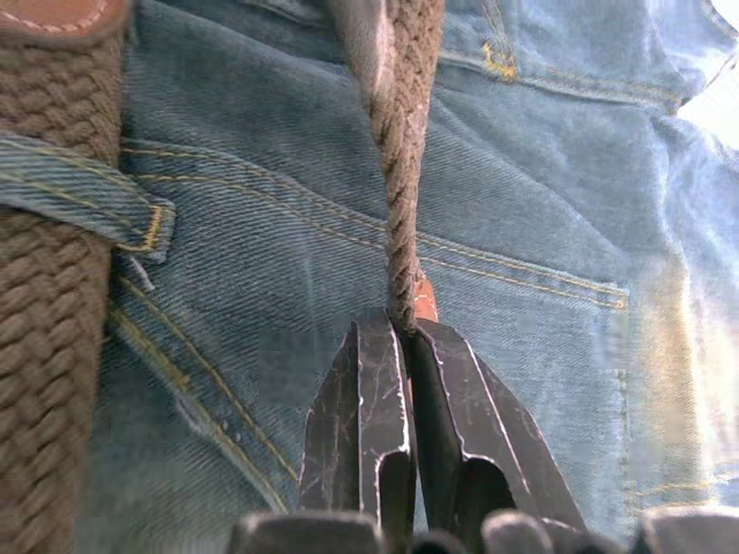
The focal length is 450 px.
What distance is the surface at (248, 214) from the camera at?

4.4 inches.

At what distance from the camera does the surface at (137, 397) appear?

3.8 inches.

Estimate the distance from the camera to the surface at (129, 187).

3.7 inches.

